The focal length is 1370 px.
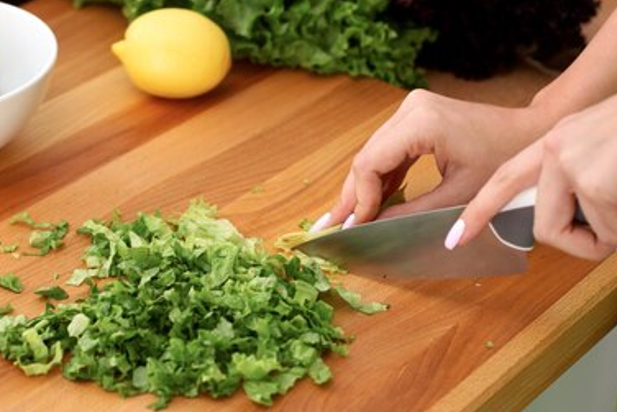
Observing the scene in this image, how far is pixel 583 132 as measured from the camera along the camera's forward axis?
91 cm

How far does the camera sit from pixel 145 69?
143cm

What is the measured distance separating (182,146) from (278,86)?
0.55 feet

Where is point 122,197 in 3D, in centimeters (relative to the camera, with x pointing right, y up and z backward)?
(-18, 1, -131)

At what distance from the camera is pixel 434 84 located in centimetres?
157

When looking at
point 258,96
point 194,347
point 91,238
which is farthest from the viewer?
point 258,96

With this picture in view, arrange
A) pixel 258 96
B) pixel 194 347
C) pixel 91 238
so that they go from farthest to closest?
1. pixel 258 96
2. pixel 91 238
3. pixel 194 347

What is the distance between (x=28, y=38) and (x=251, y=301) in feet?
1.57

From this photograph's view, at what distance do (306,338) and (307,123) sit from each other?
389 millimetres

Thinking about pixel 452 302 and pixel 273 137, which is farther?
pixel 273 137

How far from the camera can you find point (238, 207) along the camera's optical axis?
51.0 inches

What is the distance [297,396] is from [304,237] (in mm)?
203

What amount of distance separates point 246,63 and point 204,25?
121 millimetres

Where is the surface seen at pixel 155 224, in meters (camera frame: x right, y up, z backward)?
(-0.14, -0.02, -1.22)

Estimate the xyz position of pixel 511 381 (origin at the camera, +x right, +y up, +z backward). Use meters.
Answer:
(0.16, -0.14, -1.11)

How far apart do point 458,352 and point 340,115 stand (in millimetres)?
403

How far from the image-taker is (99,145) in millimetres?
1391

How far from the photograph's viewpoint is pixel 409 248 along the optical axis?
1.18 m

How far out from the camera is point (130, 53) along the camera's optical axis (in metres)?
1.44

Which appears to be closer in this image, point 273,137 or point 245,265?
point 245,265

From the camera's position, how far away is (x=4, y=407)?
1.05 meters

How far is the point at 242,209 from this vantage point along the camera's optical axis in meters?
1.29

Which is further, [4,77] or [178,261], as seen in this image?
[4,77]
